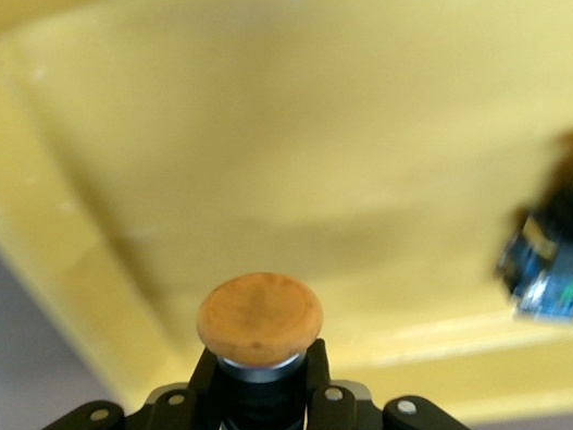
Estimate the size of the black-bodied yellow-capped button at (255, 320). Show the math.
Physical size ~ 3.9 cm
Endpoints: (197, 320), (322, 320)
Size in pixels = 322 - 197 = 125 px
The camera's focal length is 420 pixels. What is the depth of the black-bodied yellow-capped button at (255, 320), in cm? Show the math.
Distance = focal length * physical size / size in pixels = 420 * 3.9 / 125 = 13.1 cm
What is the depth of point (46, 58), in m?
0.158
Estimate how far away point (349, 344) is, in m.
0.239
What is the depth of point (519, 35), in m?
0.147
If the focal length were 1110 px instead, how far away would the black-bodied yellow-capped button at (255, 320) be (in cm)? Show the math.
Distance = focal length * physical size / size in pixels = 1110 * 3.9 / 125 = 34.6 cm
